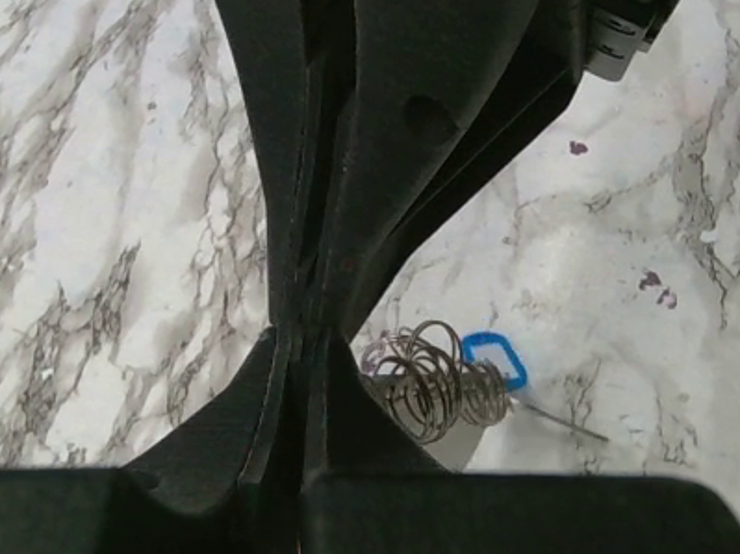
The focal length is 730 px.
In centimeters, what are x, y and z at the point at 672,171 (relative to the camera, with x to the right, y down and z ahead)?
(14.4, -5.1, 35.0)

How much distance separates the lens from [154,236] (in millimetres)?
430

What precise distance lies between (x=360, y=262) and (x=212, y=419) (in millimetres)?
45

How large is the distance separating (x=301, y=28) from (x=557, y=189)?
0.288 meters

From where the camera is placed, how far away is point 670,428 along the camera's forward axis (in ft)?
1.007

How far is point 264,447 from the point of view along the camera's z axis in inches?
3.44

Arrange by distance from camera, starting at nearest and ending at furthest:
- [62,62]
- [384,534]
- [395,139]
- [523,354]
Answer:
[384,534]
[395,139]
[523,354]
[62,62]

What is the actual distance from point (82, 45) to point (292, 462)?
50.0 cm

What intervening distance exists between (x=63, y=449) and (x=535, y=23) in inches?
14.37

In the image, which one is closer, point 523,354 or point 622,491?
point 622,491

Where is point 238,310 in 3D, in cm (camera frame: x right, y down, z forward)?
(-7.1, 1.8, 39.2)

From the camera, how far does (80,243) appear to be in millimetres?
446

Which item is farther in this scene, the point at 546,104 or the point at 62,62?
the point at 62,62

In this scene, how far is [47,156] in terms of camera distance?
0.486 metres

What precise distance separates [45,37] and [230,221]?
0.848 feet

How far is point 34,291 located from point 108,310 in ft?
0.201

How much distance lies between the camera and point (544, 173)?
0.369 meters

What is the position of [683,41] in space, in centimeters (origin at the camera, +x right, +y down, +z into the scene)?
(16.1, -12.1, 37.4)

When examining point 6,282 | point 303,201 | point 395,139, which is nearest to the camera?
point 395,139

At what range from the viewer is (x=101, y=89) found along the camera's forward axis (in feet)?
1.628

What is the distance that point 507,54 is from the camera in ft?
0.258

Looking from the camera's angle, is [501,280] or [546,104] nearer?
[546,104]

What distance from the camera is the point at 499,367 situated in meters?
0.335
